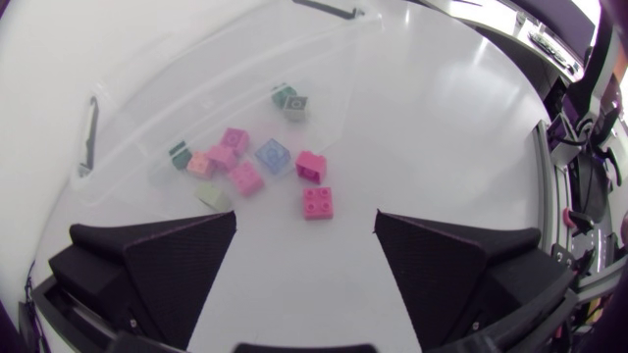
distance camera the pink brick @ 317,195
Around 9.6 inches
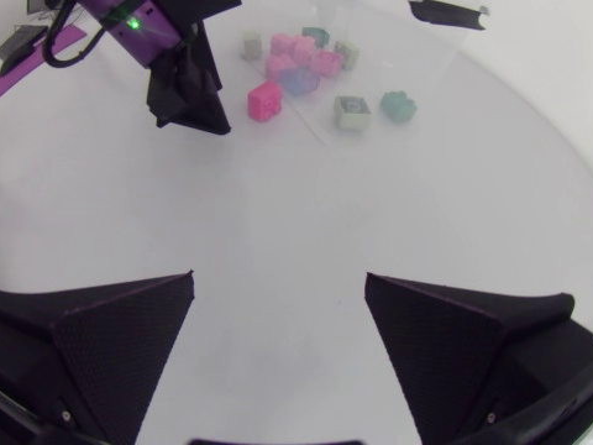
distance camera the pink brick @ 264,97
Around 10.2 inches
